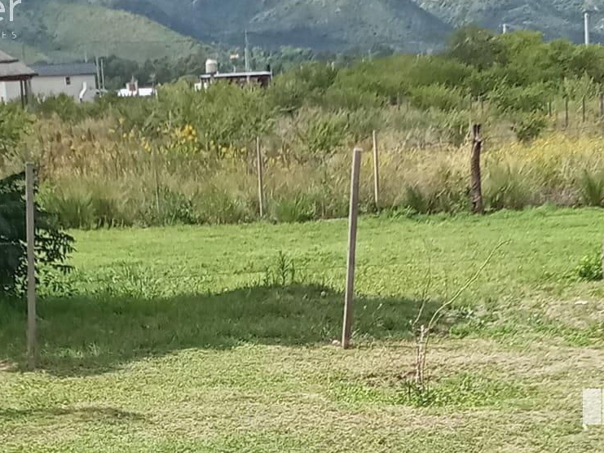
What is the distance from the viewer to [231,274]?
11.6 m

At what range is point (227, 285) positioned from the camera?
35.6 feet

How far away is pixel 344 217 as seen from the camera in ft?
53.5

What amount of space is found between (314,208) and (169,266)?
4.50 m

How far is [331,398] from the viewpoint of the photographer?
22.2ft

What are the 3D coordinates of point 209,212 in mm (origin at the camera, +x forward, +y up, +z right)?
(16404, 222, -1428)

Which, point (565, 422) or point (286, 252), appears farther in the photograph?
point (286, 252)

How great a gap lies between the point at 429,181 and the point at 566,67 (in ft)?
78.8

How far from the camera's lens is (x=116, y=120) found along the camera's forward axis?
27.1m

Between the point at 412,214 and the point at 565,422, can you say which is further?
the point at 412,214

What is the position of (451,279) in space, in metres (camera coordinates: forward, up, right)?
(10.69, -0.53, 1.51)

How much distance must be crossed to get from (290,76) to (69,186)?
18.7m

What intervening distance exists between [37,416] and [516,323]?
4.17 m

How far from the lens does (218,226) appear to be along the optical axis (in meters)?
15.9

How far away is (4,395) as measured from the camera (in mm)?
7015

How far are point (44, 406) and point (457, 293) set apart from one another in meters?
4.48

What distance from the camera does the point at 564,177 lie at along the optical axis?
1734 cm

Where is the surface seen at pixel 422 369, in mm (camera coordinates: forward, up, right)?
(7287, -983, 829)

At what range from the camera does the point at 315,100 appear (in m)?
31.5

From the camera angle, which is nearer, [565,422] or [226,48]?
[565,422]

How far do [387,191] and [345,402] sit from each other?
1018 cm

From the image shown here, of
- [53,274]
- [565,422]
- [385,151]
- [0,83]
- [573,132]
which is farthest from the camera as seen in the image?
[0,83]

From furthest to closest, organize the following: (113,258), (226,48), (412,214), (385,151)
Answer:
1. (226,48)
2. (385,151)
3. (412,214)
4. (113,258)
